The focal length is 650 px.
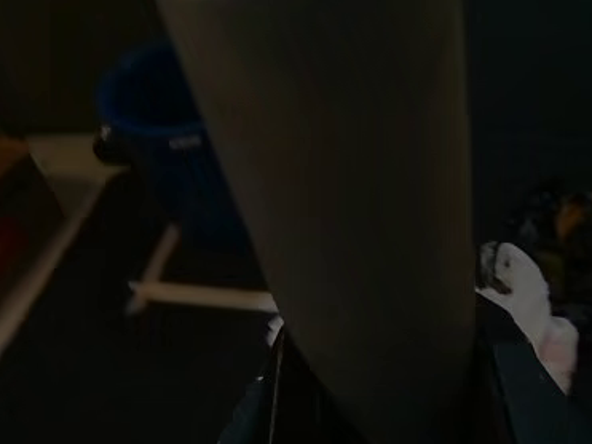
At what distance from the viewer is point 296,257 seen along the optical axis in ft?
0.208

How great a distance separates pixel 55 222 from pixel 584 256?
777 millimetres

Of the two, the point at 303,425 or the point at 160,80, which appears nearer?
the point at 303,425

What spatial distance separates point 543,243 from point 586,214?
0.061 metres

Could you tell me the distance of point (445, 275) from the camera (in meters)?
0.065

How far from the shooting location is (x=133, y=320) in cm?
89.6

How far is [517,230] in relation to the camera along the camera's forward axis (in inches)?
31.82

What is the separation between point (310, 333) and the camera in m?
0.072

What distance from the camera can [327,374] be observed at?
7.6 cm

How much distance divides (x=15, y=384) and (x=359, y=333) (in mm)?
895

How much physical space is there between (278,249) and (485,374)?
0.031m

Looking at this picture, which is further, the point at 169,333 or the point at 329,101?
the point at 169,333

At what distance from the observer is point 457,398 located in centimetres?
7.9

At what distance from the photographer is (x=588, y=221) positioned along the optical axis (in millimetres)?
754

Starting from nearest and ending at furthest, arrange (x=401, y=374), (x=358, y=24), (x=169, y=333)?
(x=358, y=24) → (x=401, y=374) → (x=169, y=333)

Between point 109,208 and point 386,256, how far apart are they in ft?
3.448

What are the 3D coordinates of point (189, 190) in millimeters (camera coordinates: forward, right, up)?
(868, -140, 42)

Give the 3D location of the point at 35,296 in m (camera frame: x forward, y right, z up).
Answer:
(0.963, -0.370, -0.105)

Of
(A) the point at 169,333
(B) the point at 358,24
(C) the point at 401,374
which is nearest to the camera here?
(B) the point at 358,24

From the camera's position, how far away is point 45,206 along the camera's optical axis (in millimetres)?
1025

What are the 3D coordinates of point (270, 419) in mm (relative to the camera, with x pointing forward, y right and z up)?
(72, -3, -21)

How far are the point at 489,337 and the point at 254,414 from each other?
0.096ft

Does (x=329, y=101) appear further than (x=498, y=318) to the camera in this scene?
No
